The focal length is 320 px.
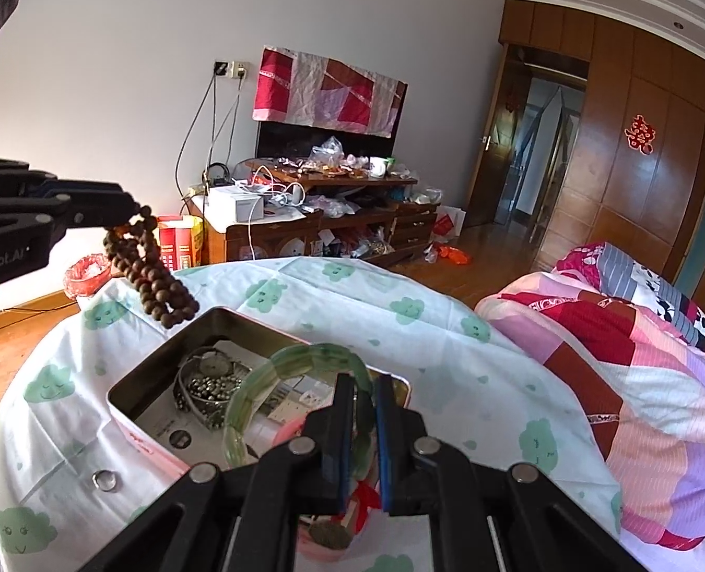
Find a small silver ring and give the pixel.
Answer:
[104,479]

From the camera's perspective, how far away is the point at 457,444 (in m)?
0.250

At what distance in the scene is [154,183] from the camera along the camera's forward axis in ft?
3.985

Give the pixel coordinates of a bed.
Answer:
[656,380]

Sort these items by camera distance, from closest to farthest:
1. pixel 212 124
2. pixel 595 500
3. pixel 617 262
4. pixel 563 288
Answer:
pixel 595 500 → pixel 563 288 → pixel 617 262 → pixel 212 124

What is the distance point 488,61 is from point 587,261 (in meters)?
2.470

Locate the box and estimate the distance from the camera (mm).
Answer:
(131, 434), 170 mm

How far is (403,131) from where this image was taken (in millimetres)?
2057

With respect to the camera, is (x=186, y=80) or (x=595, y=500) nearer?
(x=595, y=500)

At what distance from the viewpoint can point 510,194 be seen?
384.3 cm

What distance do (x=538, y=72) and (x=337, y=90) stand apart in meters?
2.878

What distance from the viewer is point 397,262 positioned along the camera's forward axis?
6.665 ft

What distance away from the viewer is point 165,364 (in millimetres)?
238

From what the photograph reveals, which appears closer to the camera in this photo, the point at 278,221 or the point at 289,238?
the point at 278,221

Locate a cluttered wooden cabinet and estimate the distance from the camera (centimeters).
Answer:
(317, 218), 139.8 centimeters

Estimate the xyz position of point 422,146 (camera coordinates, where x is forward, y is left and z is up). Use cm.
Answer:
(226.4, -53.4, 108.5)

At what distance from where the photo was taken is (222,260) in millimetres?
1213

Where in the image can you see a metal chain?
[208,388]

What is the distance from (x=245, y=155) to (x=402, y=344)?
1.439 meters

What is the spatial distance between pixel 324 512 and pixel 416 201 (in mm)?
1934

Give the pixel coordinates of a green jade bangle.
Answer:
(244,405)

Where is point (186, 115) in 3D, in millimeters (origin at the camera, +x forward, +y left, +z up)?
(1155, 749, 779)

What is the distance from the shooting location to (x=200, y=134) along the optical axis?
1.246 m
